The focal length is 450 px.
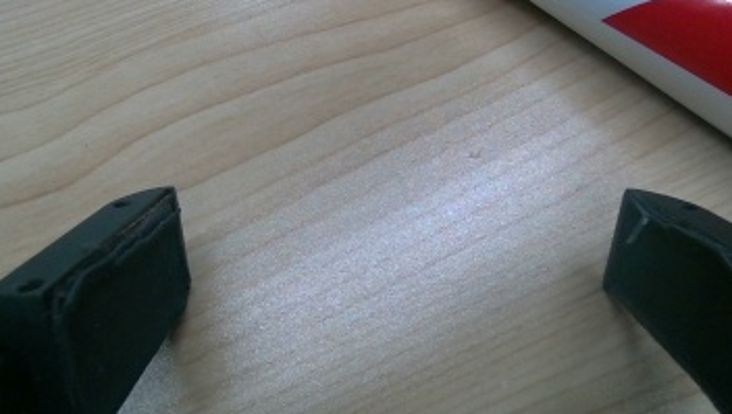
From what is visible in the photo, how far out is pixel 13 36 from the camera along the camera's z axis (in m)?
0.126

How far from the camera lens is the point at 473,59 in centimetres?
12.5

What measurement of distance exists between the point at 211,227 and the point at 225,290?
0.015m

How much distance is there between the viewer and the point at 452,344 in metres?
0.095

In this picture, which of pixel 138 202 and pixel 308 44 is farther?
pixel 308 44

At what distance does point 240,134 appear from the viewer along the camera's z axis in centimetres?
11.4

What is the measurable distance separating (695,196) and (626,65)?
0.124ft

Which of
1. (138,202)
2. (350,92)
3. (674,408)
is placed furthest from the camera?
(350,92)

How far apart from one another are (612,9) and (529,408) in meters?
0.094

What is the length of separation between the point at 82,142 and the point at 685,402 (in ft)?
0.489

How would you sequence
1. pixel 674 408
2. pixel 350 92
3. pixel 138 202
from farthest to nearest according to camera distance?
pixel 350 92
pixel 674 408
pixel 138 202

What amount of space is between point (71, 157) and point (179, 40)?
1.69 inches

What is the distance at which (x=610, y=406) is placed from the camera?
0.296ft

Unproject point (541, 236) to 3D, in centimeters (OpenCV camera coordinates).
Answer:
(4.1, 0.7, 10.5)

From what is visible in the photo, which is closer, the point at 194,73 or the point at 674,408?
the point at 674,408

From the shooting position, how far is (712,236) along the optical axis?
0.172 feet

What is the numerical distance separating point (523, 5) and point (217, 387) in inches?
5.15

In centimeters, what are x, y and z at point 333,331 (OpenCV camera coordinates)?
(-0.7, 2.6, 9.5)

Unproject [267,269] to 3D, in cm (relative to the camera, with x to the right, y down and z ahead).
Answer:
(-2.2, 1.4, 10.0)

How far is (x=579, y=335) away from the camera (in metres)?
0.096

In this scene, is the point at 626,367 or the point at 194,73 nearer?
the point at 626,367

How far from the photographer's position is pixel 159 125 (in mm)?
115

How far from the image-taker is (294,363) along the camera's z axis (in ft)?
0.303
